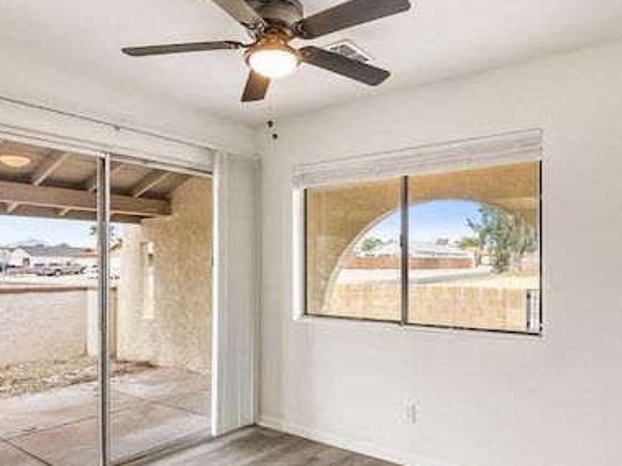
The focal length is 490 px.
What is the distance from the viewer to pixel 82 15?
7.90 ft

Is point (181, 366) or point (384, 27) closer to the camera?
point (384, 27)

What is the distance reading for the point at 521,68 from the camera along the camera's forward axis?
113 inches

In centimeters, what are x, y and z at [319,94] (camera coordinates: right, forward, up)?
(6, 346, 96)

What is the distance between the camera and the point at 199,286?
5.80 metres

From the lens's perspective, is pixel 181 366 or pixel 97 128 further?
pixel 181 366

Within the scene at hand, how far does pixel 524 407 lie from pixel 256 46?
95.2 inches

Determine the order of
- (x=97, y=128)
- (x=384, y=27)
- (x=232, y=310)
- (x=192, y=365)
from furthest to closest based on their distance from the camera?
(x=192, y=365), (x=232, y=310), (x=97, y=128), (x=384, y=27)

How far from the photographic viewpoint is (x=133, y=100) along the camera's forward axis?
3.41 metres

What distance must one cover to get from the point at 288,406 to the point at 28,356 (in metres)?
2.47

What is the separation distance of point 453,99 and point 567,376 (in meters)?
1.81

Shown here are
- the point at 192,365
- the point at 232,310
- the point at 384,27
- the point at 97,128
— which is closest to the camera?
the point at 384,27

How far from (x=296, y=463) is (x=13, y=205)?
9.39 feet

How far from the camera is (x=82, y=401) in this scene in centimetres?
470

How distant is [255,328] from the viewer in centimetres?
411

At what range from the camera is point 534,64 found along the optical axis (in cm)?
283

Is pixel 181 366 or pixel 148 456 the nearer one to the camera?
pixel 148 456

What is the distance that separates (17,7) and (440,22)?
77.5 inches

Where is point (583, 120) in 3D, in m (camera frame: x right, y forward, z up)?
(1.50, 2.66, 0.61)

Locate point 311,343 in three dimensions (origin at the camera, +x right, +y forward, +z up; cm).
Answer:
(0, 382, -88)

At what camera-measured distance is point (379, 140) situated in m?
3.48

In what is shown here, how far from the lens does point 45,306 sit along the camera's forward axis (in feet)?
15.5

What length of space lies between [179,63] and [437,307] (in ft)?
7.36
